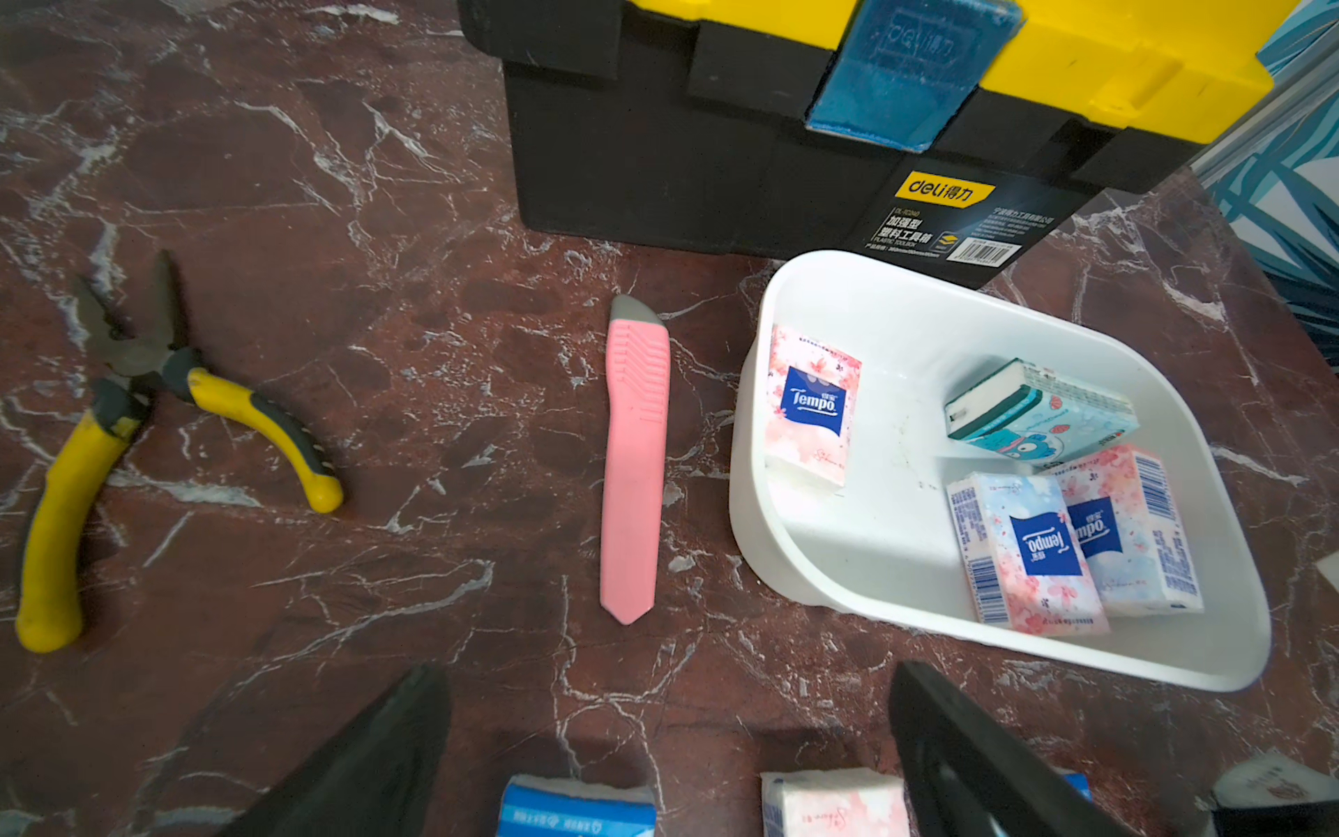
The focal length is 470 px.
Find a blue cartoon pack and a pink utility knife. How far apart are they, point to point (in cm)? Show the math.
Blue cartoon pack: pixel (1029, 413), depth ~ 25.1 cm
Pink utility knife: pixel (639, 338), depth ~ 25.1 cm
Difference in the image plane ~ 21.3 cm
Depth difference = 25.1 - 25.1 = 0.0 cm
Straight-line distance = sqrt(difference in the image plane**2 + depth difference**2) = sqrt(21.3**2 + 0.0**2) = 21.3 cm
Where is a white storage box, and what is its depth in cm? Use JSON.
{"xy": [858, 547], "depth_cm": 24.3}
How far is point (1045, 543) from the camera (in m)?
0.235
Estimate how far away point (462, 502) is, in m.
0.213
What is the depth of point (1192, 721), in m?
0.251
